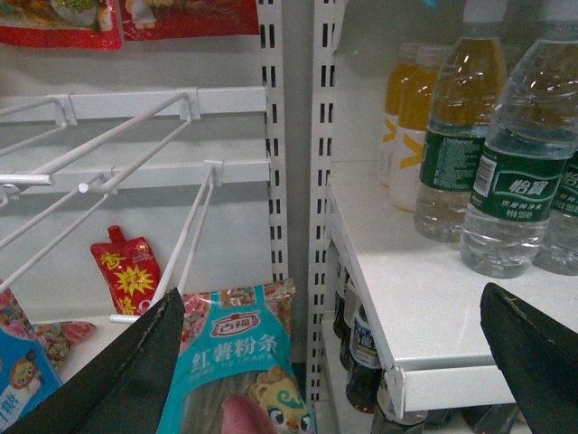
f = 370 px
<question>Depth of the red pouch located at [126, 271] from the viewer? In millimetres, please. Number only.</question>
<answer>580</answer>
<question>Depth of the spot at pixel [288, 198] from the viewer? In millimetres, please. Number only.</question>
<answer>587</answer>
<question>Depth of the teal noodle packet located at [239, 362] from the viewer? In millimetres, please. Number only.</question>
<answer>492</answer>
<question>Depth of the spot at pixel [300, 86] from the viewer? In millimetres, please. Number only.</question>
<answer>499</answer>
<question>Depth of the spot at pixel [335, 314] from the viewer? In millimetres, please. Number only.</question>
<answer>655</answer>
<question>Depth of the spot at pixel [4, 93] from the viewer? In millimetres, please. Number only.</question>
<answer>439</answer>
